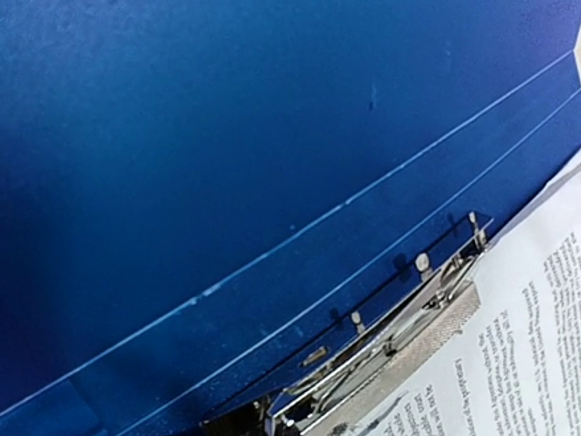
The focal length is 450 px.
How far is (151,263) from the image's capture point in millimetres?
83

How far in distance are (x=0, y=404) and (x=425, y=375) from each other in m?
0.107

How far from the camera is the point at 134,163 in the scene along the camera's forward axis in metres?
0.073

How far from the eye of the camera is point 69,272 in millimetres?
73

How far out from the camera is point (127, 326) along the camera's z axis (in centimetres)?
8.2

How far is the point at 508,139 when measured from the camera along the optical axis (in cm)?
14.1

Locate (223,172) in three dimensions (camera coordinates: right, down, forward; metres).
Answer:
(-0.013, -0.009, 0.086)

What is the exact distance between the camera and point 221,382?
3.70 inches

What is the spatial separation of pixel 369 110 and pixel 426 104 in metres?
0.022

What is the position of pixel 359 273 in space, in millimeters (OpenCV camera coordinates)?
(17, 14, 112)

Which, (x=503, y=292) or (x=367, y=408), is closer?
(x=367, y=408)

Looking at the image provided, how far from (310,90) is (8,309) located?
0.072 metres

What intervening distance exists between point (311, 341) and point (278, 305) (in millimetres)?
13

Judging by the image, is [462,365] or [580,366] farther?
[580,366]

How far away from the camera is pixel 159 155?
7.6 cm

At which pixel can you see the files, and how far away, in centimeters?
[515,384], 14.2 centimeters

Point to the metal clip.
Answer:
(396, 318)

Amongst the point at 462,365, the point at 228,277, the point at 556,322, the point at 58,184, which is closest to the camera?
the point at 58,184

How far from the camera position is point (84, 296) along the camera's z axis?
0.076 m
